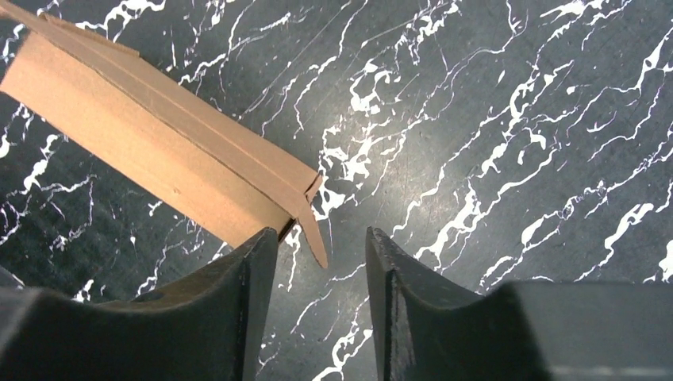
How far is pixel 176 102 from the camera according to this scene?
192mm

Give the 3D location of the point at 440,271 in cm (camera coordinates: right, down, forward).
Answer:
(8.9, 6.7, 29.7)

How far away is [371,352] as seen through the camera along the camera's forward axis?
0.305 meters

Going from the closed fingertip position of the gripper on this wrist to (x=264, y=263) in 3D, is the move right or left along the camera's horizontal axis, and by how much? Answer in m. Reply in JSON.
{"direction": "left", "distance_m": 0.019}

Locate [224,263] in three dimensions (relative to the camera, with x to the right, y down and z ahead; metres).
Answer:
(-0.033, 0.020, 0.101)

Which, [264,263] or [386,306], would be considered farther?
[264,263]

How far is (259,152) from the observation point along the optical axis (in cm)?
21.2

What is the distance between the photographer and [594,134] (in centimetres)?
28.6

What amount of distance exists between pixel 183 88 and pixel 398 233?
0.687 feet

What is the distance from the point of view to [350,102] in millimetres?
283

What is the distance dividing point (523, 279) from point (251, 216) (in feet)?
0.796

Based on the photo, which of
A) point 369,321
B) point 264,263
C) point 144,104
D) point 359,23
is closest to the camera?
point 264,263

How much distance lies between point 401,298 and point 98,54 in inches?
7.84

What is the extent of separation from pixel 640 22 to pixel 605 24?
2.8 cm

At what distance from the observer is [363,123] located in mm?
285

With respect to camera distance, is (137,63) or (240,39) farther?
(240,39)

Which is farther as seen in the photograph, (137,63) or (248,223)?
(137,63)

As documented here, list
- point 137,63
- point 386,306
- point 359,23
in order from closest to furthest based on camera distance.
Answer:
point 386,306
point 137,63
point 359,23

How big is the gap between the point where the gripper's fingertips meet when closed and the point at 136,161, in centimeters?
12.1

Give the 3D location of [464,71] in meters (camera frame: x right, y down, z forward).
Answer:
(0.104, -0.101, 0.281)

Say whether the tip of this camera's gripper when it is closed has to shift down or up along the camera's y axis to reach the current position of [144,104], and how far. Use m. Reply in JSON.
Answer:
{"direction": "up", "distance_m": 0.062}

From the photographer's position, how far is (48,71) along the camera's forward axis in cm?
18.9

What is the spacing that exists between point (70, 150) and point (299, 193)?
22.6 cm

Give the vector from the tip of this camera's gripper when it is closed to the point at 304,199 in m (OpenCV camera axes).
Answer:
(-0.010, -0.015, 0.043)

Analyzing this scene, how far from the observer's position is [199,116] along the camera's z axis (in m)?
0.199

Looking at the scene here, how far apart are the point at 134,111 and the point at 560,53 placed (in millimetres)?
318

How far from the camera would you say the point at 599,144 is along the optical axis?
0.941 ft
